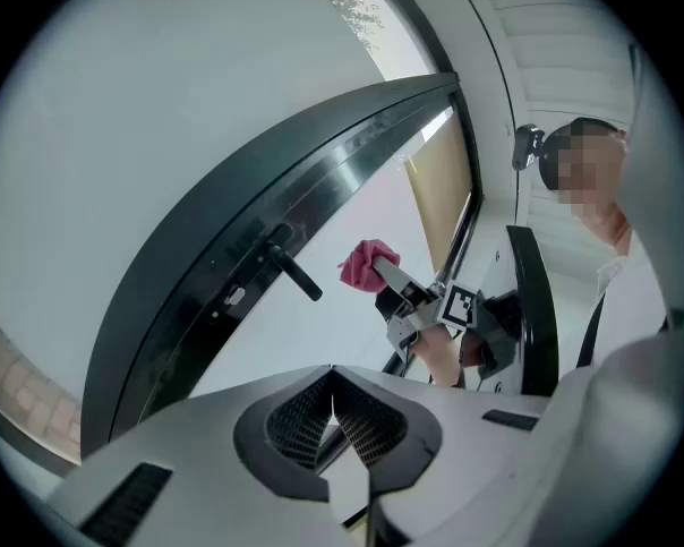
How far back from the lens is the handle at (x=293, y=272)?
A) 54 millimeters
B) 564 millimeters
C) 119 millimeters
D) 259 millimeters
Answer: D) 259 millimeters
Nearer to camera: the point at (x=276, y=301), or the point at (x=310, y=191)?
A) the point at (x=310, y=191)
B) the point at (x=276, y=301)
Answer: A) the point at (x=310, y=191)
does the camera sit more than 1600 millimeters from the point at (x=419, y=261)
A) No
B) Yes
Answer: A) No
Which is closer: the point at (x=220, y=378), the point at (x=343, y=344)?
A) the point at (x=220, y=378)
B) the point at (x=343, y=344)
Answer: A) the point at (x=220, y=378)
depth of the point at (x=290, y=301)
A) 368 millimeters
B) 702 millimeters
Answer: A) 368 millimeters
